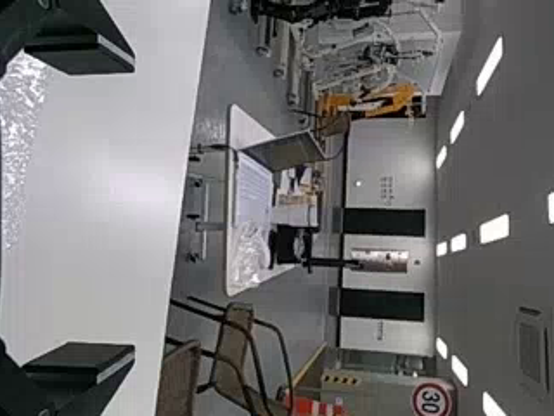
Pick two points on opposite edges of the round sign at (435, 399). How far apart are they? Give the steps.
Physical span ~ 43.2 cm
Opposite edges: (412, 399), (450, 399)
Span in pixels = 450 - 412 = 38 px
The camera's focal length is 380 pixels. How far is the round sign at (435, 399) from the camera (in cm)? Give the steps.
Distance from the camera = focal length * physical span / span in pixels = 380 * 43.2 / 38 = 432.0 cm
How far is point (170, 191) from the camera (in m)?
0.627
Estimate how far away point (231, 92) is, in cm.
294.8
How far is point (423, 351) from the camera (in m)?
9.748
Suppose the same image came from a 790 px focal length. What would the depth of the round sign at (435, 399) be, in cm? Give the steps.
Distance from the camera = focal length * physical span / span in pixels = 790 * 43.2 / 38 = 898.1 cm
